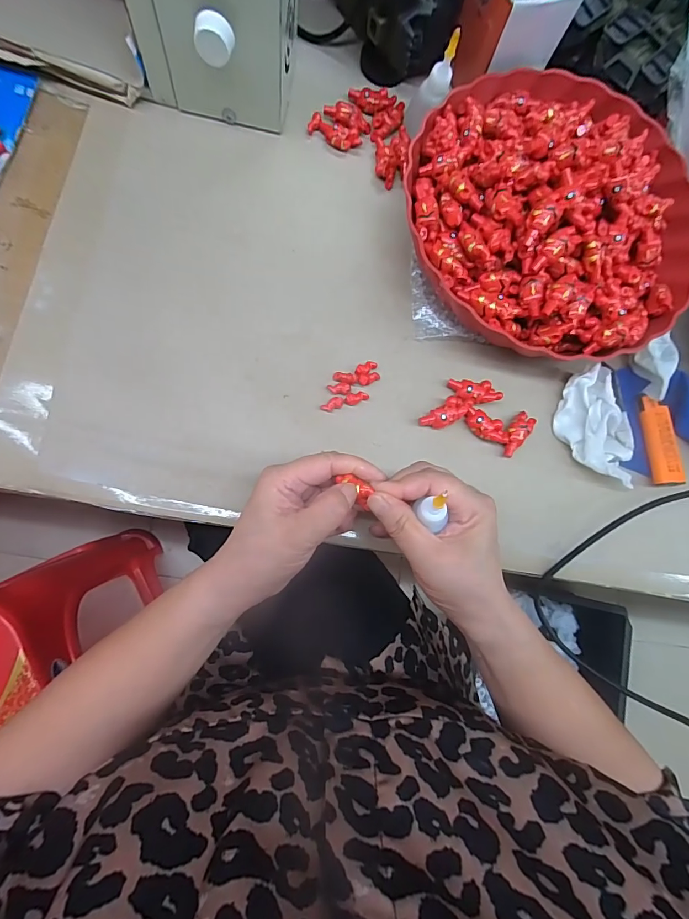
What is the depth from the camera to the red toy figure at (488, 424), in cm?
33.8
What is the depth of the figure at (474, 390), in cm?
34.0
